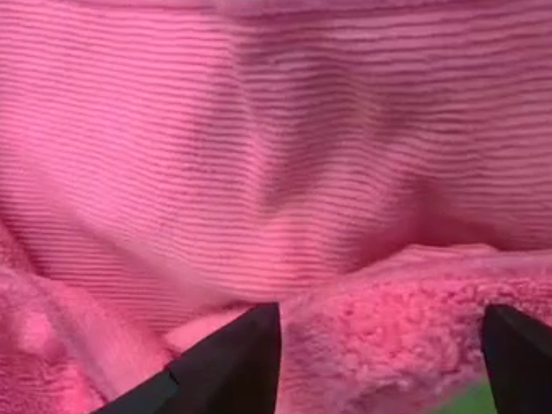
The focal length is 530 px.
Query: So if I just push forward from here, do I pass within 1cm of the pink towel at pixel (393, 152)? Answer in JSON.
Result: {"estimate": false}
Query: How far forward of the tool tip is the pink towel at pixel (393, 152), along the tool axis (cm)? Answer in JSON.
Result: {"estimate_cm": 2.1}
